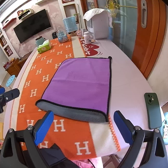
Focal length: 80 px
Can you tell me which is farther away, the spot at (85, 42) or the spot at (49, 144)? The spot at (85, 42).
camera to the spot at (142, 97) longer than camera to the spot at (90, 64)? No.
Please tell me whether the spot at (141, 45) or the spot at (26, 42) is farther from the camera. The spot at (26, 42).
